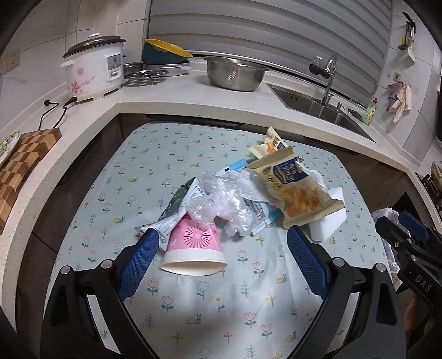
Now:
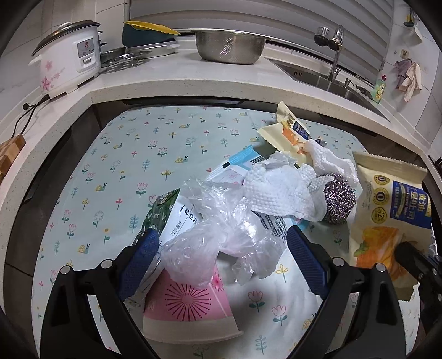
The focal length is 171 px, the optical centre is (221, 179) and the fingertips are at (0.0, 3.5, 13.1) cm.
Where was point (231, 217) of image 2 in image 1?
[226, 194]
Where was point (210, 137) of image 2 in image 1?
[215, 151]
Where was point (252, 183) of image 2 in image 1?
[241, 180]
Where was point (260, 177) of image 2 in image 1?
[247, 176]
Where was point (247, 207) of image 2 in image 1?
[236, 190]
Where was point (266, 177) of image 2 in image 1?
[251, 177]
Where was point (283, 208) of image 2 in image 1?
[260, 196]
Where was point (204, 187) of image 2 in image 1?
[213, 176]
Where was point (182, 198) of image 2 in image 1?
[197, 182]
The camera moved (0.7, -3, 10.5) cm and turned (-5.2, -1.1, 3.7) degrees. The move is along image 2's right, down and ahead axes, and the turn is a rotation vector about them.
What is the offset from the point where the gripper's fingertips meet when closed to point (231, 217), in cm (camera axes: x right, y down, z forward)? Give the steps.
Same point in image 1: (226, 194)
Lens distortion: small
With the camera's turn undone = (226, 194) rotated by (5.2, 1.1, -3.7) degrees = (230, 178)
Disparity in y = 178 - 217 = -39 px
Pixels from centre = 178 - 179 = -1 px
Depth = (focal length * move down - pixels from centre * move ahead) / disparity = (171 * (-3) - (-1) * 10.5) / (-39) = (-513 - (-10.5)) / (-39) = -502.5 / (-39) = 12.9 cm
Right of the camera = (x - centre x) * depth / focal length = (231 - 221) * 12.9 / 171 = 0.8 cm
Down from the camera = (y - centre y) * depth / focal length = (217 - 179) * 12.9 / 171 = 2.9 cm
From the fingertips = (right, down, depth) - fingertips = (0.8, 2.9, 12.9) - (0.0, 3.5, 13.1) = (0.8, -0.6, -0.2) cm
Is that point where the fingertips would close? yes
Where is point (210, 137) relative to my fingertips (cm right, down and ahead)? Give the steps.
Same point in image 1: (215, 151)
Lens distortion: small
With the camera's turn undone = (215, 151) rotated by (5.2, 1.1, -3.7) degrees = (216, 135)
Disparity in x = 216 - 210 = 6 px, too small to triangulate
Estimated depth: about 29.4 cm
Right of the camera = (x - centre x) * depth / focal length = (210 - 221) * 29.4 / 171 = -1.9 cm
Down from the camera = (y - centre y) * depth / focal length = (137 - 179) * 29.4 / 171 = -7.2 cm
From the fingertips = (right, down, depth) - fingertips = (-1.9, -7.2, 29.4) - (0.0, 3.5, 13.1) = (-1.9, -10.7, 16.3) cm
Is that point where the fingertips would close? no
